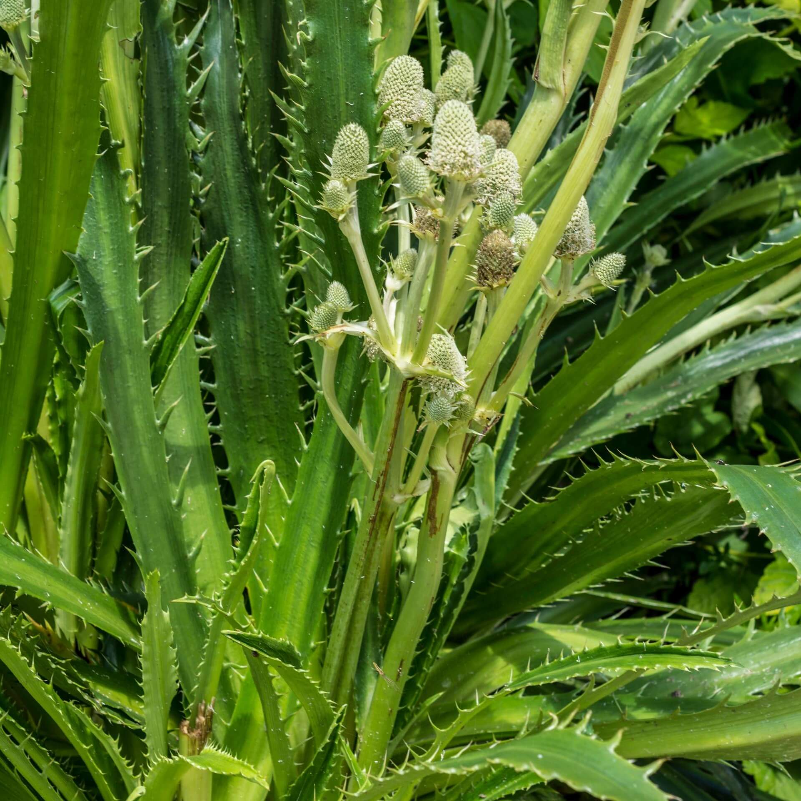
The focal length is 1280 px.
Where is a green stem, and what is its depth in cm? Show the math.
Location: (411, 612)
Edge pixels: (371, 773), (448, 431)
Span in the image = sqrt((448 - 371)^2 + (773 - 431)^2) = 351 px
Real span: about 13.0 cm
Distance = focal length * real span / span in the image = 1280 * 13.0 / 351 = 47.4 cm
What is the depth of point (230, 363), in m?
0.562
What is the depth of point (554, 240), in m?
0.422
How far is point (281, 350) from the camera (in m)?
0.563
